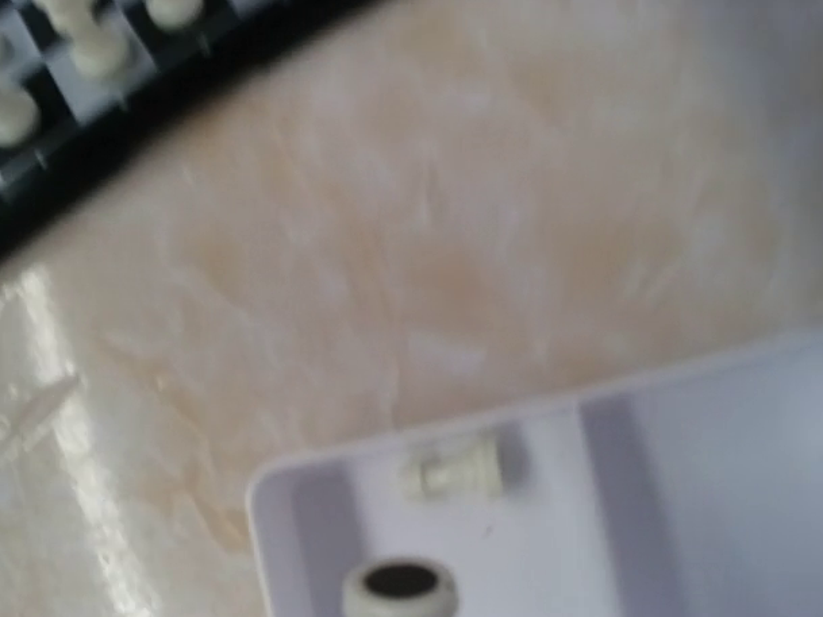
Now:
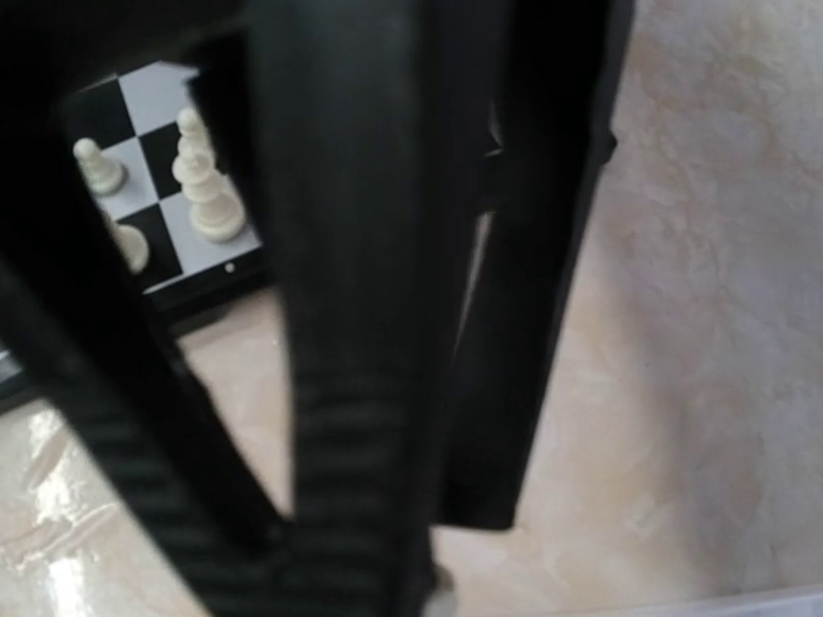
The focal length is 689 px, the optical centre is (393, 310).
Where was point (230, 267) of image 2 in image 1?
[124, 102]
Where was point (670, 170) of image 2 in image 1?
out of view
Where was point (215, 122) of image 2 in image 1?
out of view
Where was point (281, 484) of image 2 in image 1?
[220, 321]
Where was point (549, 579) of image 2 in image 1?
[549, 368]
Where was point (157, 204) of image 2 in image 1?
[43, 64]
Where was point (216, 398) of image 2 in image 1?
[138, 248]
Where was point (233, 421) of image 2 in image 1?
[158, 267]
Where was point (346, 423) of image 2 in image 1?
out of view
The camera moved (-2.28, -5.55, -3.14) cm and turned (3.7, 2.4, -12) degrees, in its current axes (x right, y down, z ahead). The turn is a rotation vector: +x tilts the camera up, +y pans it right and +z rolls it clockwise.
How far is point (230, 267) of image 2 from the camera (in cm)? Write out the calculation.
Match in image 1: (124, 102)
Lens distortion: too large to triangulate
Depth ≈ 23.9 cm
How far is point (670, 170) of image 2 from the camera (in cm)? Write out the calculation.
Match in image 1: out of view, so can't triangulate
Depth ≈ 27.5 cm
